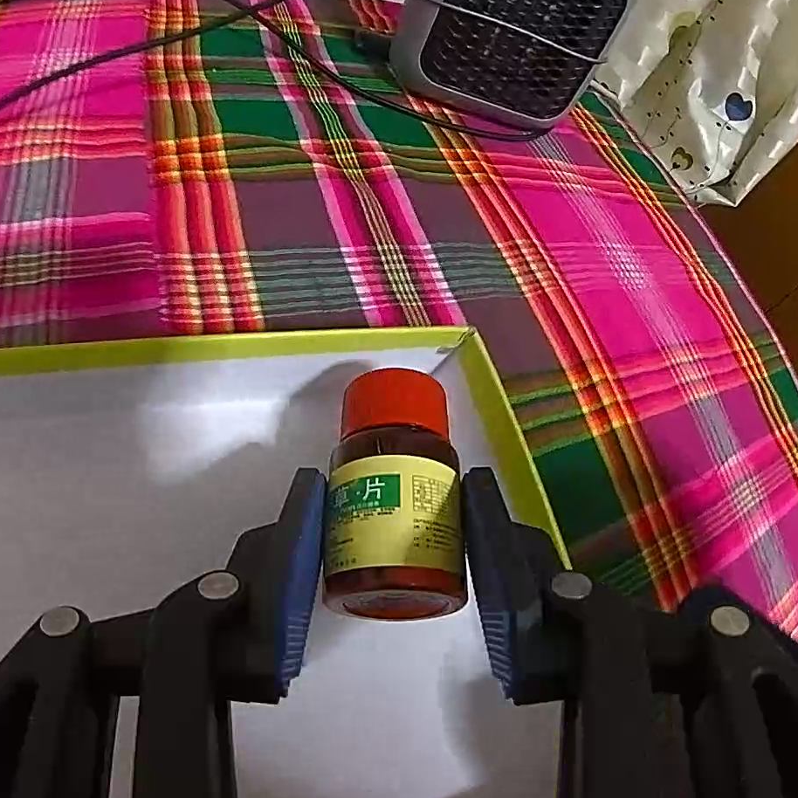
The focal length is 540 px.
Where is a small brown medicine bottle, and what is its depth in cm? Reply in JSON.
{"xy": [392, 560], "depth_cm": 9.9}
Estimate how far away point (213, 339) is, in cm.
12.7
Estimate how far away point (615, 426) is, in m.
0.203
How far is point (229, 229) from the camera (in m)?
0.190
